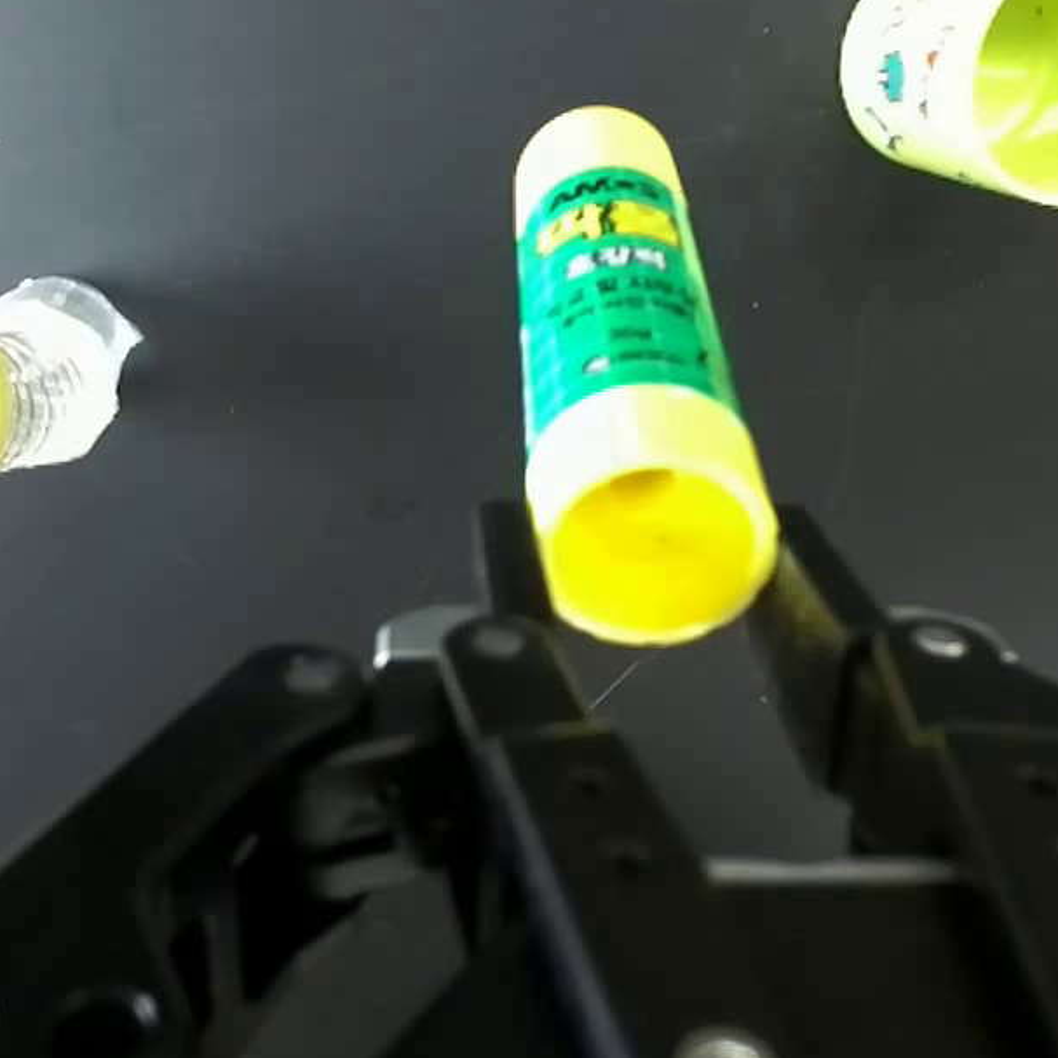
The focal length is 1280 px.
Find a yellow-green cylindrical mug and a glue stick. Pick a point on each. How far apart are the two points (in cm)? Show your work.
Yellow-green cylindrical mug: at (1037, 33), depth ≈ 46.5 cm
Glue stick: at (644, 478), depth ≈ 15.8 cm
Gap in the image plane ≈ 25.0 cm
Depth gap = 46.5 − 15.8 = 30.7 cm
Straight-line distance = √(gap in the image plane² + depth gap²) = √(25.0² + 30.7²) = 39.6 cm
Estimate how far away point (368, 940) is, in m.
0.600
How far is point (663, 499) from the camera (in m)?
0.158
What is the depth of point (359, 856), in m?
0.120
